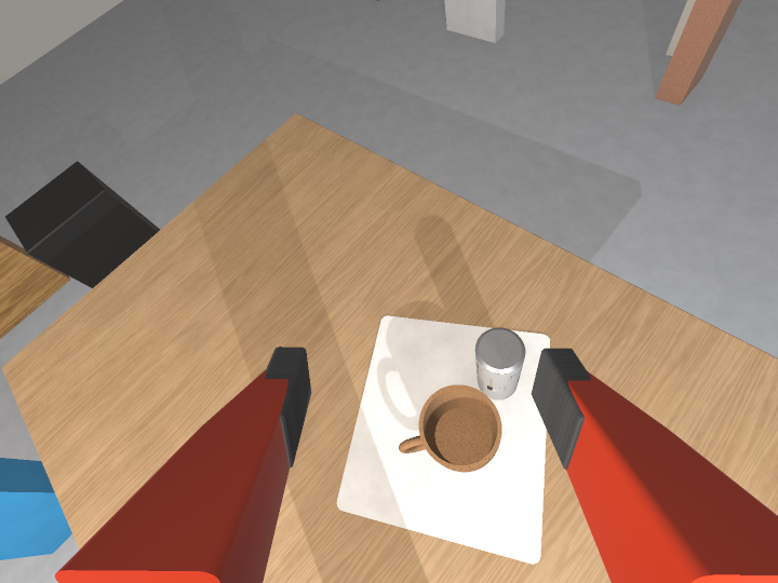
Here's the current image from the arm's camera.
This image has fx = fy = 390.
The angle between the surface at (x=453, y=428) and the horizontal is 0 degrees.
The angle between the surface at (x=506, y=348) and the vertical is 90 degrees.
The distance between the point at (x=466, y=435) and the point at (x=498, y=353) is 154 millimetres.
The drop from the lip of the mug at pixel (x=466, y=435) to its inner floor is 84 millimetres.
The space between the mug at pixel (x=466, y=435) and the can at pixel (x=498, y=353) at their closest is 15 millimetres.
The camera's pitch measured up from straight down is 31 degrees.
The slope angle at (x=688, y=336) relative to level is 0 degrees.
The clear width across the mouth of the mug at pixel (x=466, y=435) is 83 millimetres.
